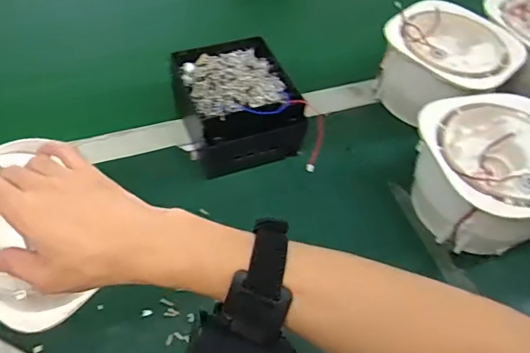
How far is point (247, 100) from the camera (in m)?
0.498
